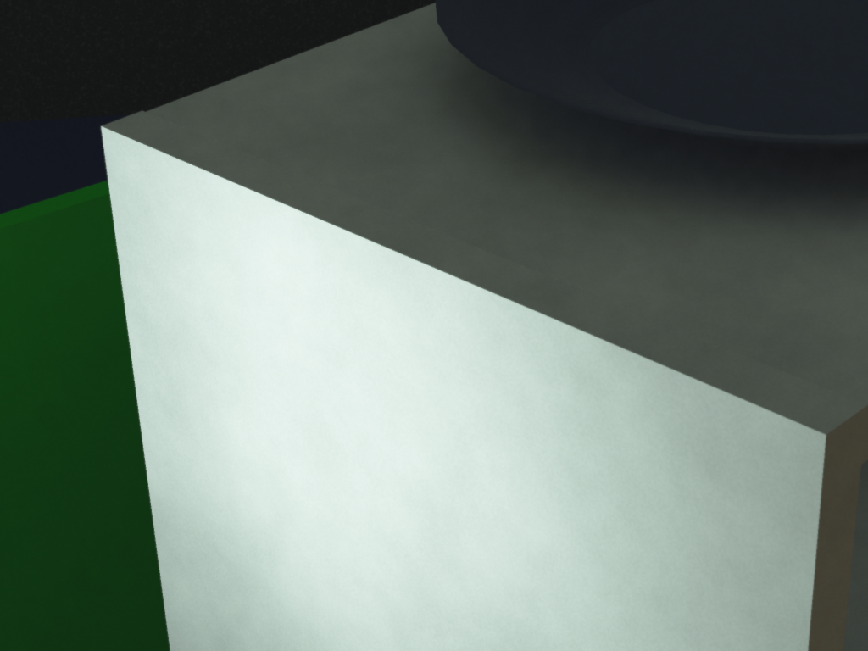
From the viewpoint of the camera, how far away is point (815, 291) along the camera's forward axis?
0.469 meters

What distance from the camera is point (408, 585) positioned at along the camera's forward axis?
21.70 inches

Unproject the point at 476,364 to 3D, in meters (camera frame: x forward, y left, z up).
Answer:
(0.489, -0.011, -0.010)

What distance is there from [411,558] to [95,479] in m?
0.821

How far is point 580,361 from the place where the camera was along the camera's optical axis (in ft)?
1.507

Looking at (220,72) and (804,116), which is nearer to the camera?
(804,116)

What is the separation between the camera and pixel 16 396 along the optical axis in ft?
4.138

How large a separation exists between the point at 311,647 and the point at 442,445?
12.5 centimetres

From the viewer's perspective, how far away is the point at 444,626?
54.6cm

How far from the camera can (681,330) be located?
454 millimetres

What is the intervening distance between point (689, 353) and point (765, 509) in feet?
0.136

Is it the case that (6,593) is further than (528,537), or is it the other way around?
(6,593)

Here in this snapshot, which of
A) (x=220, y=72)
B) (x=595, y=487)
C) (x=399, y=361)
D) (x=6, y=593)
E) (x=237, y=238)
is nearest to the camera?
(x=595, y=487)

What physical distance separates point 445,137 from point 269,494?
0.127m

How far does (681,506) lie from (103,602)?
98.9 cm

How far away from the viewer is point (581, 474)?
1.559 ft

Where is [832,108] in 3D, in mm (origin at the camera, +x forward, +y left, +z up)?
(561, -121, 66)

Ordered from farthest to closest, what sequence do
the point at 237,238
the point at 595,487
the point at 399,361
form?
the point at 237,238, the point at 399,361, the point at 595,487

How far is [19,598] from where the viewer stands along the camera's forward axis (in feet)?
4.358

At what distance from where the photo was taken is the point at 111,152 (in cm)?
57.9

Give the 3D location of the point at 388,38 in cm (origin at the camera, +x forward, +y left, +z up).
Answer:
(63.8, 1.6, 9.9)

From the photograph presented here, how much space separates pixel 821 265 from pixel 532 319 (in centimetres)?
7.9

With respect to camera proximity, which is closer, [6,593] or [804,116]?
[804,116]
